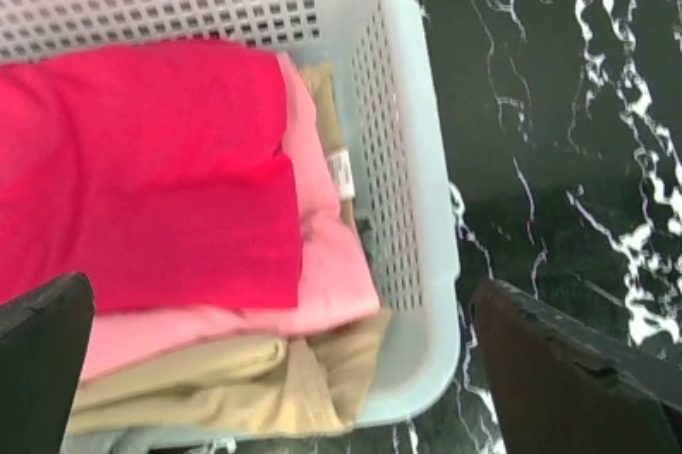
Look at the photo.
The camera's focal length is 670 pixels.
Prompt: If a tape measure were stretched from the pink tee at (323, 282) to the beige tee at (220, 394), which way would it unroll in the image, right or left?
Response: Left

Prompt: To wedge a folded napkin into the gap between the pink tee at (323, 282) and the crimson tee at (124, 171), which side of the pink tee at (323, 282) should it go against, from the camera's view: left or right?
Response: Left

Prompt: If you slide a sheet of paper up over the printed photo from its bottom edge, which of the crimson tee at (124, 171) or the pink tee at (323, 282) gets hidden first?
Response: The pink tee

Prompt: Cropping slivers off the image's lower edge, which object is lost sooner, the beige tee at (220, 394) or the pink tee at (323, 282)?
Response: The beige tee

